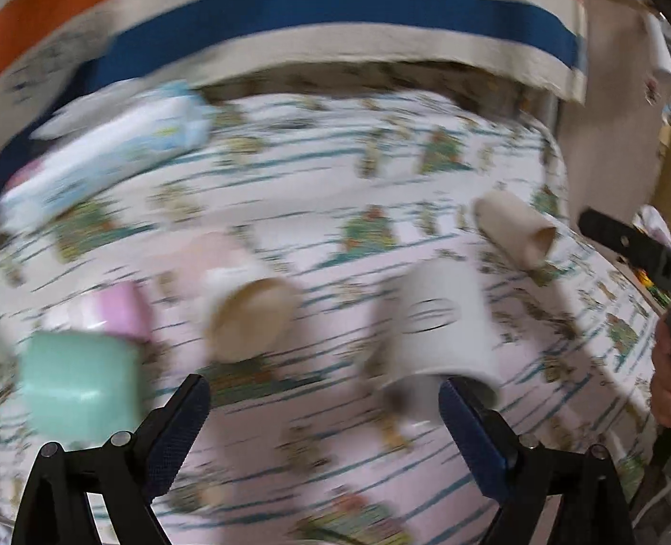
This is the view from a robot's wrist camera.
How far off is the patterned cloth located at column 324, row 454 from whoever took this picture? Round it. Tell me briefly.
Estimated at 18 cm.
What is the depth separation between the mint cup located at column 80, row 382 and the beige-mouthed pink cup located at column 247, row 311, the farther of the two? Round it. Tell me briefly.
Something like 13 cm.
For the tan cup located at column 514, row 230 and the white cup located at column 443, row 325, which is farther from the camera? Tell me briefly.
Probably the tan cup.
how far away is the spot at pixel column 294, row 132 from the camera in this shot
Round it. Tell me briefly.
Roughly 24 cm from the viewpoint.
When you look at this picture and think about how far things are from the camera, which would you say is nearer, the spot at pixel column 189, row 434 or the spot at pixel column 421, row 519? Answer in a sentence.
The spot at pixel column 189, row 434 is nearer.
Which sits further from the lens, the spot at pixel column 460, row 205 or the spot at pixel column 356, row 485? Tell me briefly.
Probably the spot at pixel column 460, row 205.
